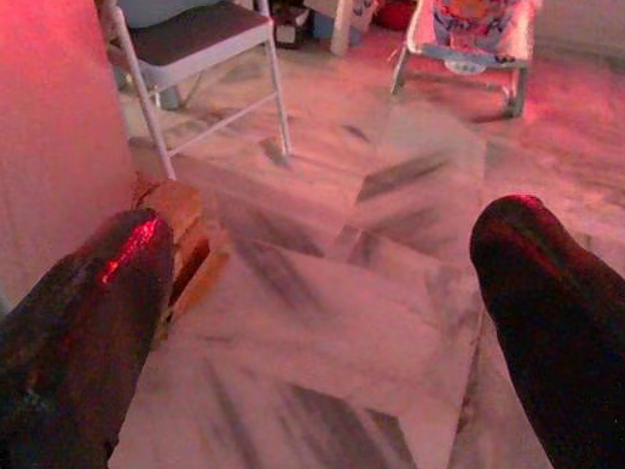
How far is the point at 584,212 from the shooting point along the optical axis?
4.372 feet

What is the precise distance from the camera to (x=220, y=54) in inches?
41.11

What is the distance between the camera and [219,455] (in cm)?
82.7

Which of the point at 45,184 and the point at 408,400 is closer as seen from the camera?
the point at 45,184

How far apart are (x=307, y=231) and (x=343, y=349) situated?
0.330 metres

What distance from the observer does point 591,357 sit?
7.2 centimetres

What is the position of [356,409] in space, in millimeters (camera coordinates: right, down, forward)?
(77, 314, 900)

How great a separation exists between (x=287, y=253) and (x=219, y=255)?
0.163 m

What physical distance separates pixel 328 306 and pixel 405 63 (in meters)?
0.940

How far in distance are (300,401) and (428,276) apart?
418 millimetres

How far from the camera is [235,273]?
108.5 centimetres

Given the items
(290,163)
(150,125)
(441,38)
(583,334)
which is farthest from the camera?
(441,38)

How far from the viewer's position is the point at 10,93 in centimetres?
56.8

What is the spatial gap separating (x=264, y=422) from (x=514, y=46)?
4.503 ft

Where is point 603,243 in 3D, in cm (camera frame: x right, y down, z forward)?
(71.9, 2.1, 125.3)

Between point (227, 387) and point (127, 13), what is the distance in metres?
0.760

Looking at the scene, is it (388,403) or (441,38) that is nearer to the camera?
(388,403)

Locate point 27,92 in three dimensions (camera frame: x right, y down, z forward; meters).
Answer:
(-0.363, -0.181, 0.594)

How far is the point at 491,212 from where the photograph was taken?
104 mm

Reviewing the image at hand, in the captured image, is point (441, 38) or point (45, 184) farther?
point (441, 38)

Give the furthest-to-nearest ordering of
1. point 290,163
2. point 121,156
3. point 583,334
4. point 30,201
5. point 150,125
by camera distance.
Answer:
point 290,163 → point 150,125 → point 121,156 → point 30,201 → point 583,334

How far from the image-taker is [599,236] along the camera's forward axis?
4.169 ft

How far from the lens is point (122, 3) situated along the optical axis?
0.910 metres
